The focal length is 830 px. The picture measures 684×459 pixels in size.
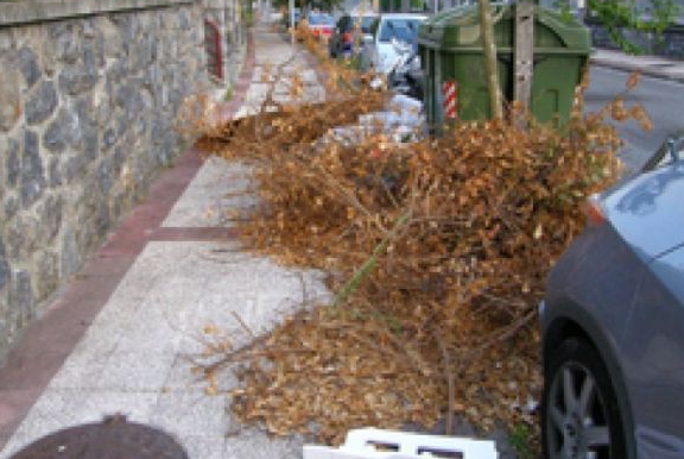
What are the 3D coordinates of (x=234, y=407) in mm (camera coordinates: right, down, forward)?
(-489, 808, 3788)

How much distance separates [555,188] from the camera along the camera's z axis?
5.12 meters

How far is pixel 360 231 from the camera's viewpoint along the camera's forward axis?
556cm

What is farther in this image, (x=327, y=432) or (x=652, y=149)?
(x=652, y=149)

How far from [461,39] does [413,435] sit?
4.97 m

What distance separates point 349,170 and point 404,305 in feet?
5.10

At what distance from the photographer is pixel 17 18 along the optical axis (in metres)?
4.45

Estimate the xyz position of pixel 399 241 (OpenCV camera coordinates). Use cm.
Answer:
(36, 8, 520)

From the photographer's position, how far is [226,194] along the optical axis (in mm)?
7317

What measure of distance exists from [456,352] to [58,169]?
2.76 m

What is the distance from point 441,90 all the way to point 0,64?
460 centimetres

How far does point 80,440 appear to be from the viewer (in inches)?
140

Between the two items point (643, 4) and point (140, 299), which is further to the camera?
point (643, 4)

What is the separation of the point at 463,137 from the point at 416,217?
651mm

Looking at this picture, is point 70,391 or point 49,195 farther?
point 49,195

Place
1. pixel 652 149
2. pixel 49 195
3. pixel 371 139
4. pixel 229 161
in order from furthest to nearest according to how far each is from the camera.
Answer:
pixel 652 149 > pixel 229 161 > pixel 371 139 > pixel 49 195

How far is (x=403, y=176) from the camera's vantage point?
5.84 metres

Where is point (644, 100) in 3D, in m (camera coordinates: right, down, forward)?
(6.18, -2.64, 17.05)

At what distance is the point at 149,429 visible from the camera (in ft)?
11.9

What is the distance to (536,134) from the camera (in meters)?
5.47

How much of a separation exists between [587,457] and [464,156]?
281 centimetres

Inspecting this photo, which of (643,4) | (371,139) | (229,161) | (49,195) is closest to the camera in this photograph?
(49,195)

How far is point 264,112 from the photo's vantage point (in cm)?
725
